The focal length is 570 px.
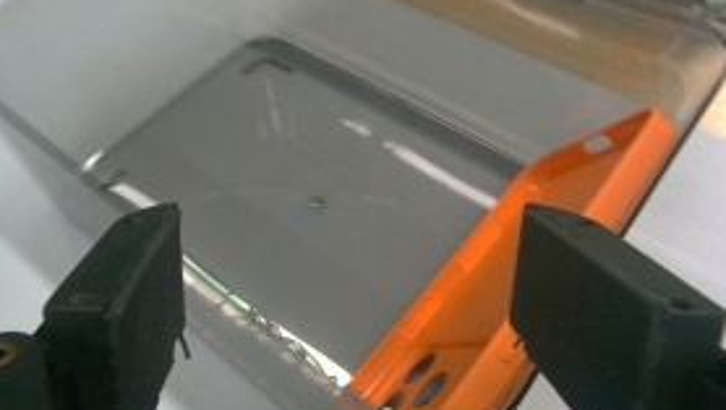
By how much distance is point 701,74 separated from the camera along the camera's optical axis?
199 mm

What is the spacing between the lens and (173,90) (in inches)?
12.52

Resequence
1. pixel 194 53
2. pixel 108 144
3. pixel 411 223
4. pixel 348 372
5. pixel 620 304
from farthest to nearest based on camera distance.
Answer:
pixel 194 53, pixel 108 144, pixel 411 223, pixel 348 372, pixel 620 304

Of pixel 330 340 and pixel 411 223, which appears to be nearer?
pixel 330 340

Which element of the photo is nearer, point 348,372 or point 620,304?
point 620,304

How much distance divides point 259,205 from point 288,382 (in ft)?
0.298

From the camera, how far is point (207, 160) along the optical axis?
0.287 m

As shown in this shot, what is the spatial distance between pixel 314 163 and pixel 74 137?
0.123 m

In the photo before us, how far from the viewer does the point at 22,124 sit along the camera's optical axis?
0.567ft

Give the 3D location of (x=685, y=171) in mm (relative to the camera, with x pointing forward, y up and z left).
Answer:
(290, 16, -153)

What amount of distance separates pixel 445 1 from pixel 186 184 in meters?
0.195

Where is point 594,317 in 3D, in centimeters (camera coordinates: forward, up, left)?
(8.3, -1.6, -3.2)

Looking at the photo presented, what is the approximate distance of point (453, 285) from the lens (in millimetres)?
246

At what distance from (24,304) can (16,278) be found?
0.015 meters

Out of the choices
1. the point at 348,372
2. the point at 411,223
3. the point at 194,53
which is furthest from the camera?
the point at 194,53

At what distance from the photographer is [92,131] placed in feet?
0.929

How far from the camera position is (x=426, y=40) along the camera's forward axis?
1.128ft

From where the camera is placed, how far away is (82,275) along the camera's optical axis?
0.073 m

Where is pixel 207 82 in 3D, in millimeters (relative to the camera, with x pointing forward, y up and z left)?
(322, 71, 90)

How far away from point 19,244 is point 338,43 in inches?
8.18

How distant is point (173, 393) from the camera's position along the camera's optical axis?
22.1 cm

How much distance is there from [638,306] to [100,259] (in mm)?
72

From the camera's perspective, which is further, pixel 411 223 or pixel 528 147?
pixel 528 147
